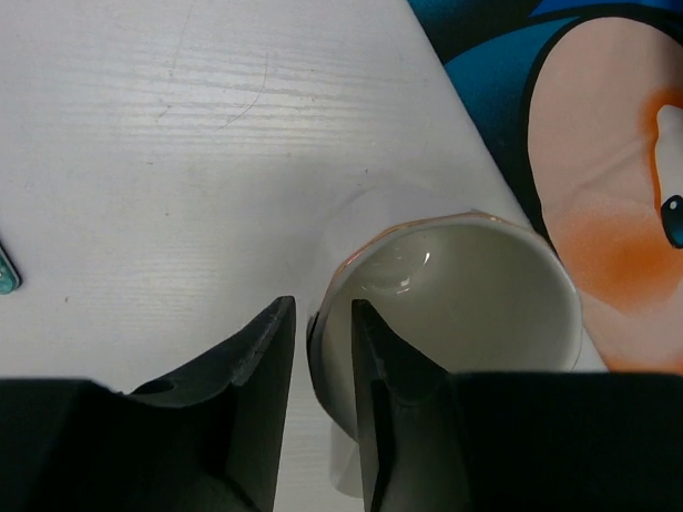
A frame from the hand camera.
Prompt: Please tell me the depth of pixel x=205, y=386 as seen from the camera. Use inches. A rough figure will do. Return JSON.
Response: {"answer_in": 3}

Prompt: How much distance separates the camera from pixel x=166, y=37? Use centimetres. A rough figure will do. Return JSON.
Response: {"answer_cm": 20}

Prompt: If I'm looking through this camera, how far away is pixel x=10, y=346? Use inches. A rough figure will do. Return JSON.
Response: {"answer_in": 9}

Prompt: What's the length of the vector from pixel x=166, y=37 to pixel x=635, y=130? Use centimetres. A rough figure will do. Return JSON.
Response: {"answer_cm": 25}

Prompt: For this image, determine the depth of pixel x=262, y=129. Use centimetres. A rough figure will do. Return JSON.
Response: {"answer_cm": 22}

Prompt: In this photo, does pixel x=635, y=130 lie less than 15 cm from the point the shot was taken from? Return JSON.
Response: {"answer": false}

